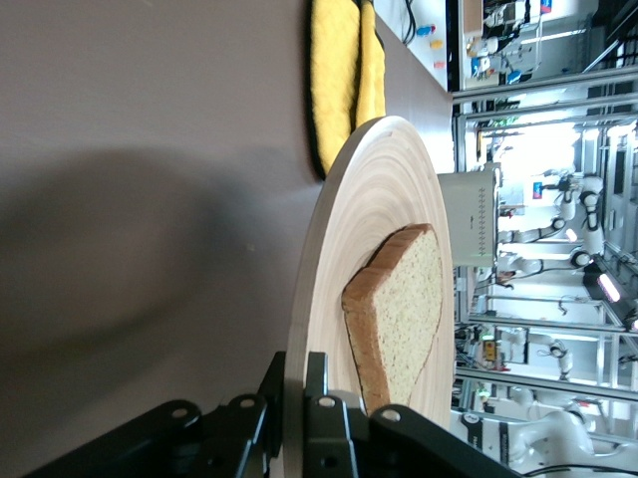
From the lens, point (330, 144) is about 17.1 inches away.
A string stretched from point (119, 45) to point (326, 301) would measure 7.2 inches.
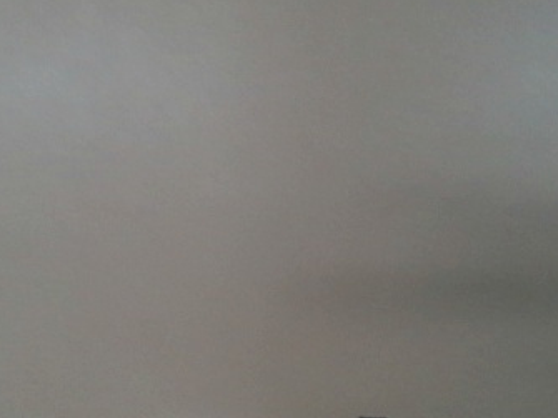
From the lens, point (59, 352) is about 25.7 inches away.
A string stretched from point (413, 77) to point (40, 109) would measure 14.3 inches.
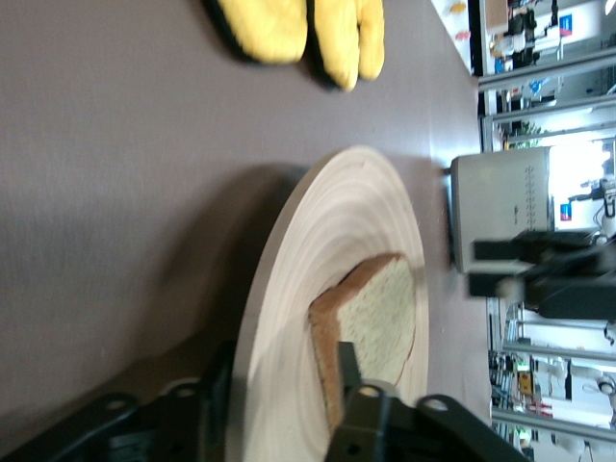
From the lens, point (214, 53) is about 7.7 inches away.
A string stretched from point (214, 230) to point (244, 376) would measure 3.2 inches.
